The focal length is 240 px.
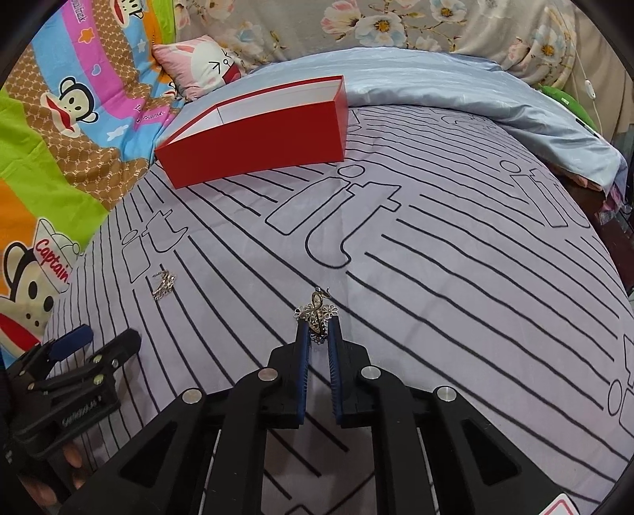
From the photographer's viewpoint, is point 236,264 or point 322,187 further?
point 322,187

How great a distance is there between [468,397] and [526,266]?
97 mm

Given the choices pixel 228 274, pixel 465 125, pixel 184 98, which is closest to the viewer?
pixel 228 274

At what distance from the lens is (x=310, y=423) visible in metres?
0.098

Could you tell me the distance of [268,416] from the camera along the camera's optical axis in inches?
2.42

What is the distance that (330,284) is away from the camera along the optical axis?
0.145 meters

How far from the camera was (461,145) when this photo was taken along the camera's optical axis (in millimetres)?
220

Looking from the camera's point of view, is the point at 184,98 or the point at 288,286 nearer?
the point at 288,286

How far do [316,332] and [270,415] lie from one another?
68mm

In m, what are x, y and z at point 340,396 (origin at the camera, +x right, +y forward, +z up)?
(0.007, 0.069, -0.041)

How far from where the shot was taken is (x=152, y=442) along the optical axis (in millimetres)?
42

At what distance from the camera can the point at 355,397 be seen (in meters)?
0.068

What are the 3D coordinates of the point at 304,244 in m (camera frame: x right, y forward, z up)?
(-0.009, 0.168, 0.015)

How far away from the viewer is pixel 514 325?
0.101 m

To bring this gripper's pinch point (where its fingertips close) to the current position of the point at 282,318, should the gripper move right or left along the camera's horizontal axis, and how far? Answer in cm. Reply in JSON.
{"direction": "left", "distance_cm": 2.2}

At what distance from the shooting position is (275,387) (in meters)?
0.071

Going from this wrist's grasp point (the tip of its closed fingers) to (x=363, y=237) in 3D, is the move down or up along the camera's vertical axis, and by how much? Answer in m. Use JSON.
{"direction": "up", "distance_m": 0.056}

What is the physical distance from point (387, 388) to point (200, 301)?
0.447ft

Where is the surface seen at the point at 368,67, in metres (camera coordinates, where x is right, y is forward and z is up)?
(0.141, 0.515, 0.564)

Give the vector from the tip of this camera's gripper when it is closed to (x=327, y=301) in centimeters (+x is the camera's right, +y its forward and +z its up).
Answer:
(0.4, 0.9, 1.7)

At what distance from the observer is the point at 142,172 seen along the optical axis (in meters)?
0.396

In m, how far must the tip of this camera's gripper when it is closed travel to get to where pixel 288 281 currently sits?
0.041

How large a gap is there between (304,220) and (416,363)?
0.126m

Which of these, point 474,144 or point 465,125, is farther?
point 465,125

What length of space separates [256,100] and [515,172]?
0.384 m

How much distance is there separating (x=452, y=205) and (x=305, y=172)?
0.453ft

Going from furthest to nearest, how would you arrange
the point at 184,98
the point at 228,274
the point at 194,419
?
1. the point at 184,98
2. the point at 228,274
3. the point at 194,419
